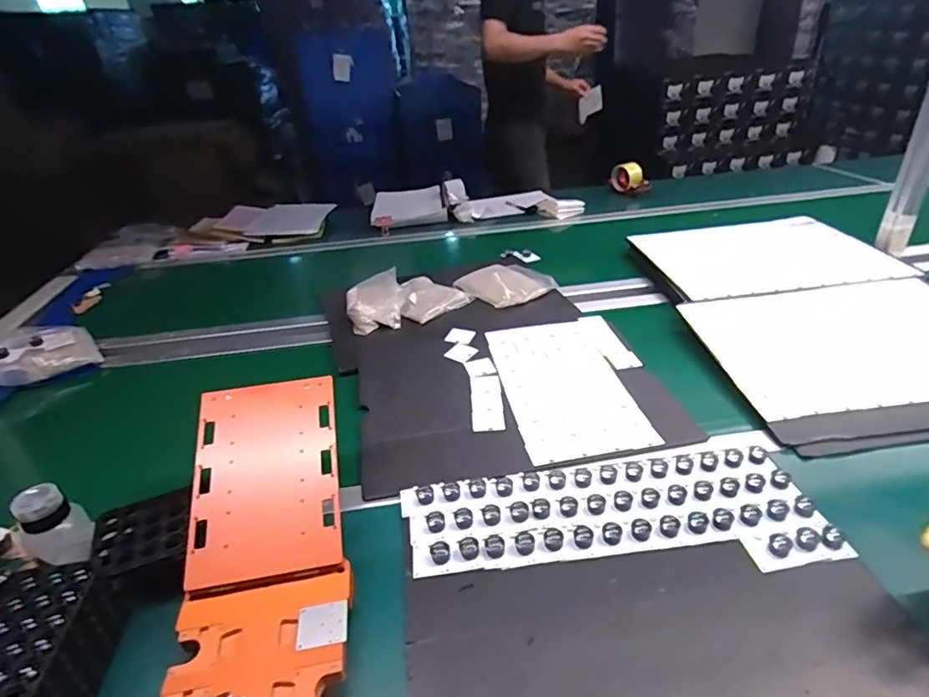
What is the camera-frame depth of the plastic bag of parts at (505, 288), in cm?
118.0
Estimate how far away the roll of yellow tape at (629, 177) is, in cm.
177.9
